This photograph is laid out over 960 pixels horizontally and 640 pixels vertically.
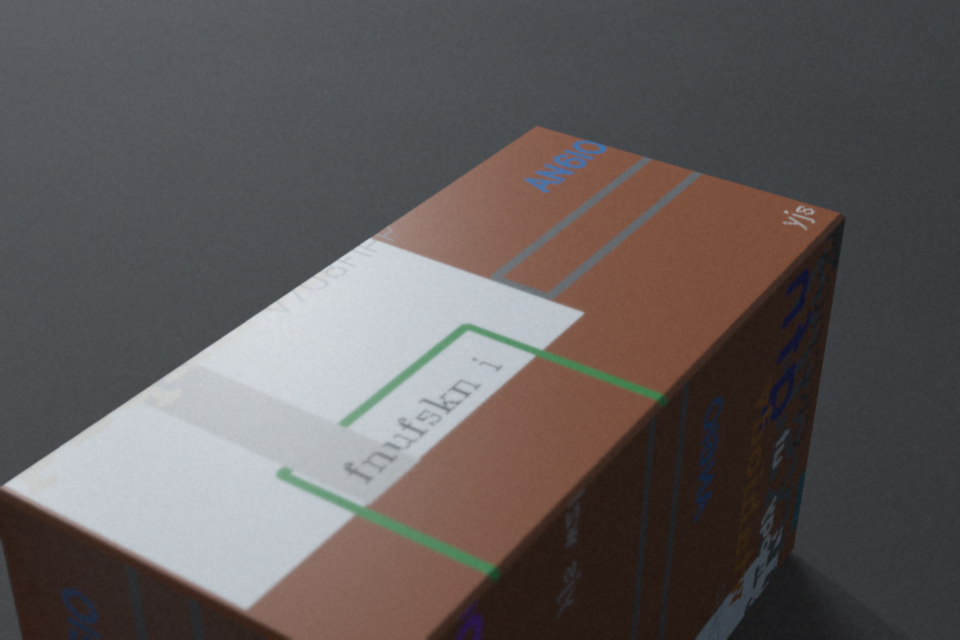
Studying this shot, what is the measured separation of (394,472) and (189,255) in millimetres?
198

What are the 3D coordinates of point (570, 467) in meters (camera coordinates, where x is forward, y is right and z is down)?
(0.186, 0.011, 0.018)

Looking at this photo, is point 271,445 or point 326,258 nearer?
point 271,445

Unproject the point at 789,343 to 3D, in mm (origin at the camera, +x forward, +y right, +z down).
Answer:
(237, 49, 4)

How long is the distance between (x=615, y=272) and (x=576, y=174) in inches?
1.26

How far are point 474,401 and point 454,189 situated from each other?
5.9 centimetres

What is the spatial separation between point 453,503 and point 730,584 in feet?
0.286

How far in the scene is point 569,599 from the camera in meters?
0.191

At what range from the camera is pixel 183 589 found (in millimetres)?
167

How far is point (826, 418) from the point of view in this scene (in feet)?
1.034

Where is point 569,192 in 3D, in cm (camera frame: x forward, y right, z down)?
(24.7, 1.5, -2.1)

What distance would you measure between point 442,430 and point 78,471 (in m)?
0.045

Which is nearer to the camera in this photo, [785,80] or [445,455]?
[445,455]

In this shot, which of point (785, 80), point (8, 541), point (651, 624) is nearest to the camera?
point (8, 541)

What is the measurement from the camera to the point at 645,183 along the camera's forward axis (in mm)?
249

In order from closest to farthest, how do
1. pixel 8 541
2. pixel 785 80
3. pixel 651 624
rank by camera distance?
pixel 8 541 < pixel 651 624 < pixel 785 80

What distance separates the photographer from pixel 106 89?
45.2cm

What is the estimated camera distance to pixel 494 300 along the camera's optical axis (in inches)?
8.59

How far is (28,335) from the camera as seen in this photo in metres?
0.339

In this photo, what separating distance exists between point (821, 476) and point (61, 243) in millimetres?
194

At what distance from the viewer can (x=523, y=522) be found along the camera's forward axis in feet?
0.580

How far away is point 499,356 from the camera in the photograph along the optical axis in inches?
8.11
